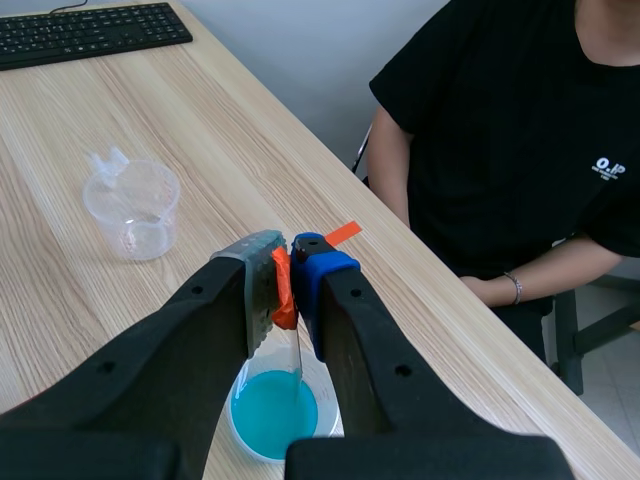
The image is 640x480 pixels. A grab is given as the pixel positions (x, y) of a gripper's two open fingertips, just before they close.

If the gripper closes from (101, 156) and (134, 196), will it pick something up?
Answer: Yes

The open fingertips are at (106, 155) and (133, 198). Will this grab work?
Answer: Yes

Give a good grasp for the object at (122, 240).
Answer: [[157, 214], [196, 216]]

